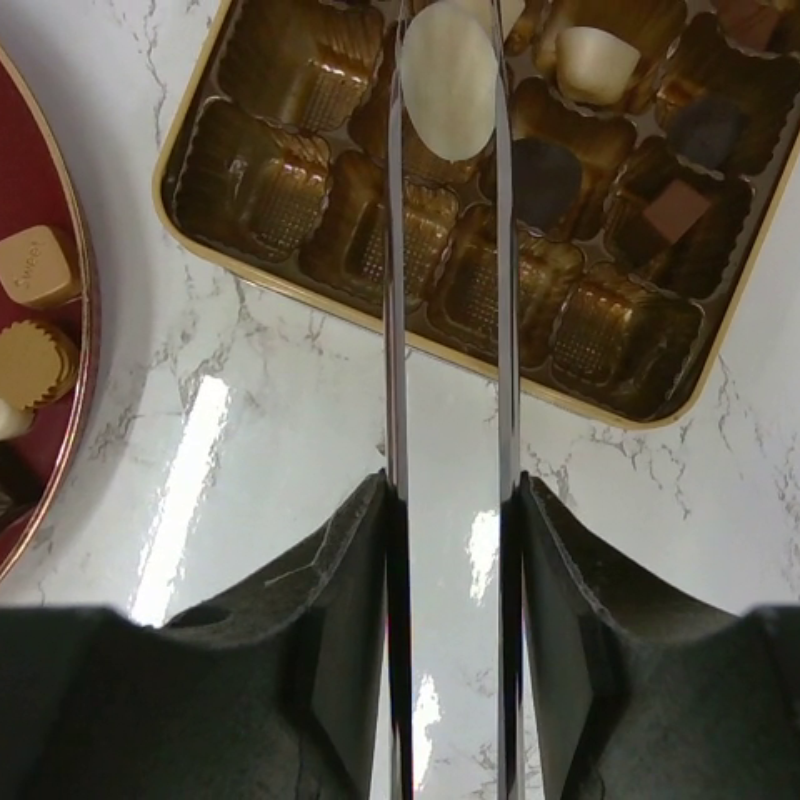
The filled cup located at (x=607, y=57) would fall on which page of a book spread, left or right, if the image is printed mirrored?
left
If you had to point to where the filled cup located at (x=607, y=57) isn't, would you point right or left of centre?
left
